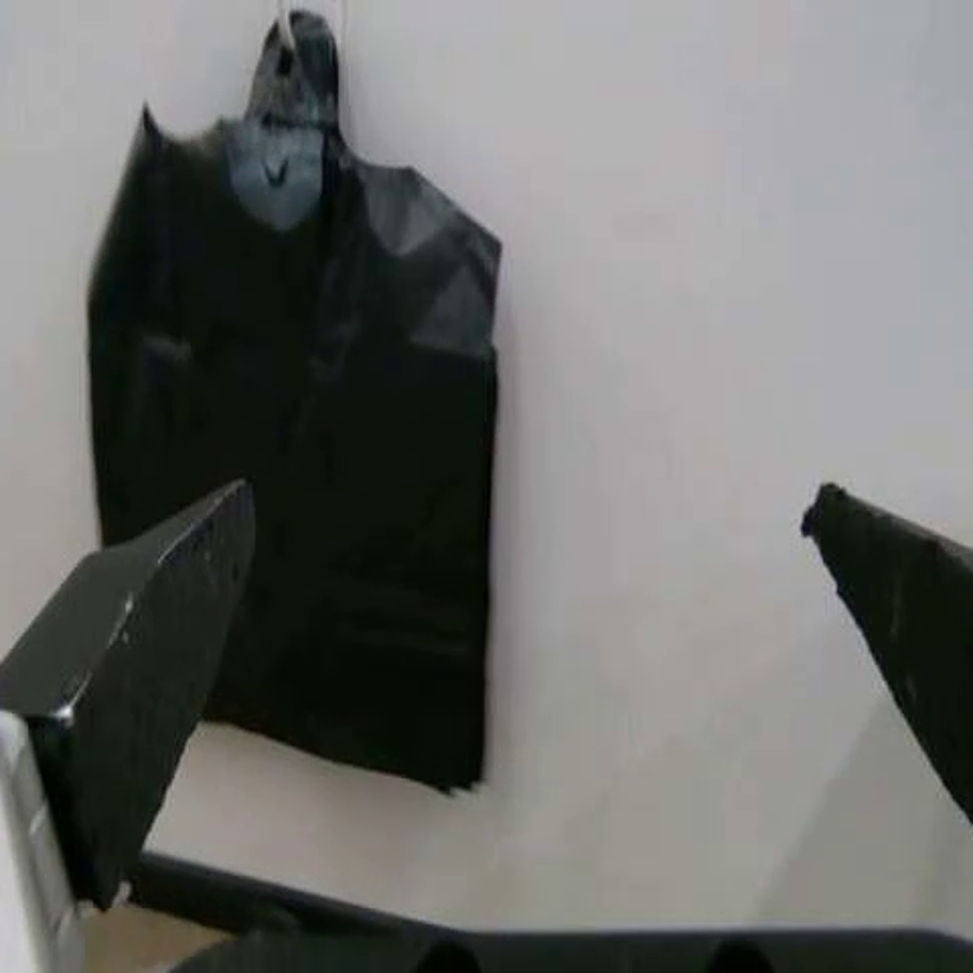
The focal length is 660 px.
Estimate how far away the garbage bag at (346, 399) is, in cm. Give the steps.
True span ≈ 29.6 cm
Edges: (91, 393), (494, 404)
Apparent span = √((494 − 91)² + (404 − 393)²) = 403 px
Distance = focal length × true span ÷ apparent span = 660 × 29.6 ÷ 403 = 48.5 cm
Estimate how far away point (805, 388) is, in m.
0.446
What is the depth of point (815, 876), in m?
0.526
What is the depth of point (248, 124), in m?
0.423
